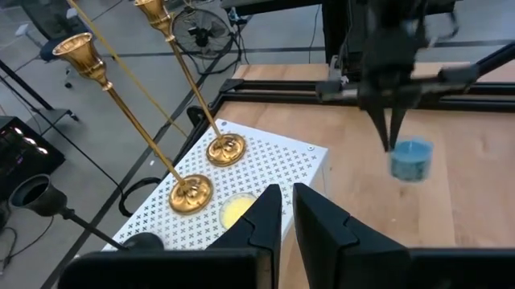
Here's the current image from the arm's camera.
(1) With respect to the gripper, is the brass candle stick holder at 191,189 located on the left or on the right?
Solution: Left, I think.
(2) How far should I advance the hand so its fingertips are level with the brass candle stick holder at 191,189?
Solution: Roughly 0.232m ahead of the tips.
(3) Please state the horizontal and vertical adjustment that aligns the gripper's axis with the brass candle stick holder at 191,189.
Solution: Go 0.108m left and 0.129m down.
